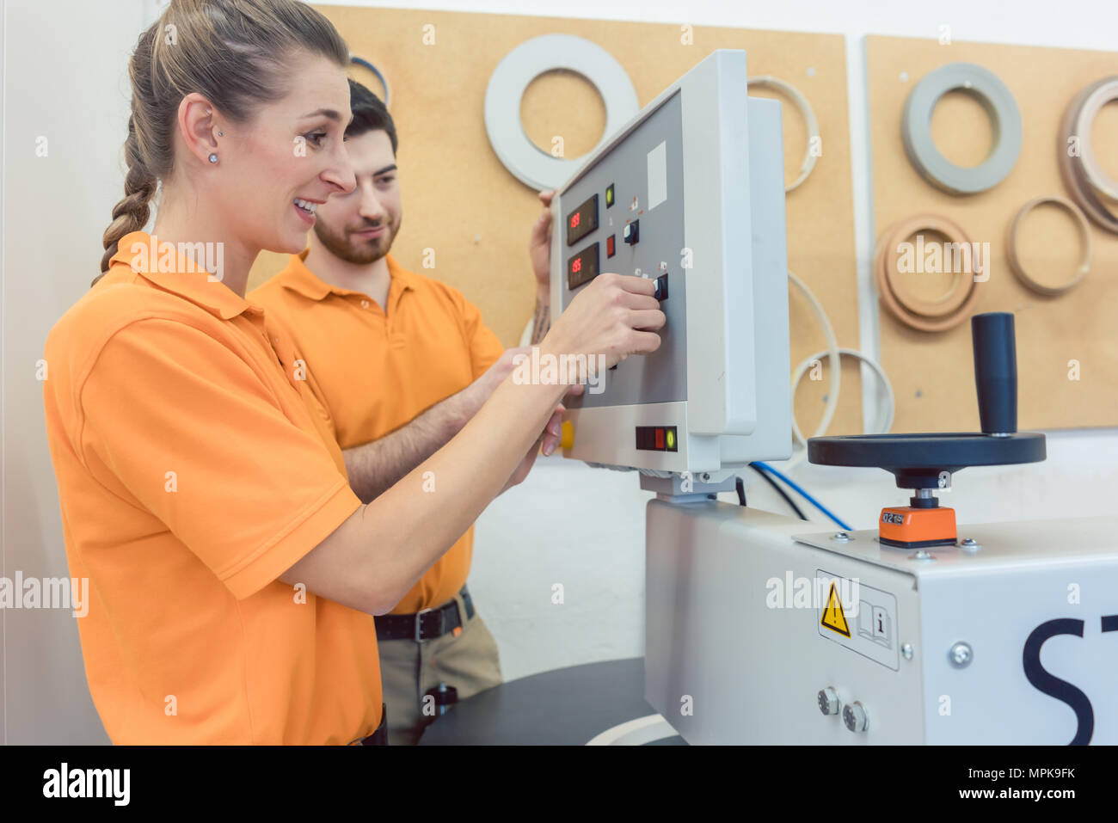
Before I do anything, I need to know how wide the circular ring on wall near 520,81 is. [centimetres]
Approx. 23.6 cm.
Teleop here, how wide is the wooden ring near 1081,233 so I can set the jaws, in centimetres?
Approx. 14.1 cm.
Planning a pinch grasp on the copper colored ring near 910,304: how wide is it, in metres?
Approx. 0.190 m.
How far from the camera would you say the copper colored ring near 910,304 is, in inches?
Approx. 58.8 in.
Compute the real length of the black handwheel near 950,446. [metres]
Approx. 0.163 m.
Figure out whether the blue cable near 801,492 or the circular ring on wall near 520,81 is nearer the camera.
The blue cable.
